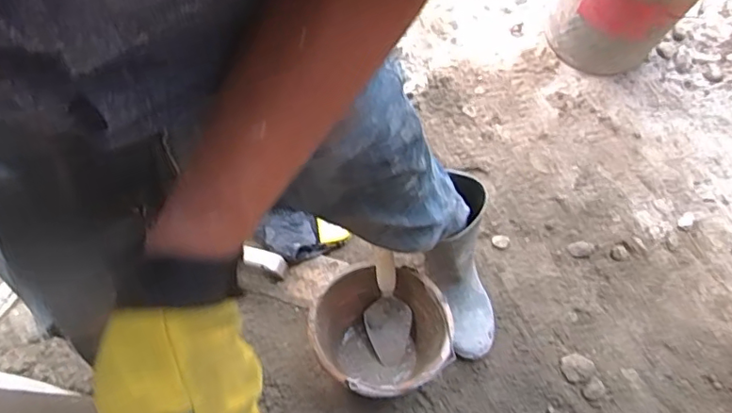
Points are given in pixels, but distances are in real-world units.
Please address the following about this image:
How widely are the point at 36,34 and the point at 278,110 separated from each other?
10.8 cm

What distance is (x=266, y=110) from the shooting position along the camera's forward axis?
0.941ft

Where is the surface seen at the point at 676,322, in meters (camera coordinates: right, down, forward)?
(0.660, 0.247, 1.164)

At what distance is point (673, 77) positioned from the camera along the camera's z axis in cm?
146.2

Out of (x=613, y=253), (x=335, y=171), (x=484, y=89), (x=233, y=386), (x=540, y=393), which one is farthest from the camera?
(x=484, y=89)

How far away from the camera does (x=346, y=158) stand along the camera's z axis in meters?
0.518

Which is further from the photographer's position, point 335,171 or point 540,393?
point 540,393

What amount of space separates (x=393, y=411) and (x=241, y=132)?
3.006ft

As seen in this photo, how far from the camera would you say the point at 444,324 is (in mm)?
1013

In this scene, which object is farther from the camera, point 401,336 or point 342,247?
point 342,247

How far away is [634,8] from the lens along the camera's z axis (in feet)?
3.773

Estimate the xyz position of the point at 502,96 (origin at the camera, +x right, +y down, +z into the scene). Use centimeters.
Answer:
(34.0, -27.0, 138.9)

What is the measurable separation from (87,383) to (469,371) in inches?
28.99

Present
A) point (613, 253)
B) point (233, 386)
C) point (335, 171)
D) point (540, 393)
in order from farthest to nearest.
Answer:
point (613, 253)
point (540, 393)
point (335, 171)
point (233, 386)

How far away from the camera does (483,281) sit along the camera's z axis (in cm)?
119.3

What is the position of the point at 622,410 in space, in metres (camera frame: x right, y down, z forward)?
(0.503, 0.400, 1.075)

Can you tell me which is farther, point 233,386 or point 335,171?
point 335,171

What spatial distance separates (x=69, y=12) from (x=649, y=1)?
115.5cm

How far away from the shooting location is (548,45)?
57.26 inches

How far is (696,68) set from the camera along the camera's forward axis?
1464 mm

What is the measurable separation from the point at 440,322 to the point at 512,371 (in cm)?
20.6

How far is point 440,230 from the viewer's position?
77.2 cm
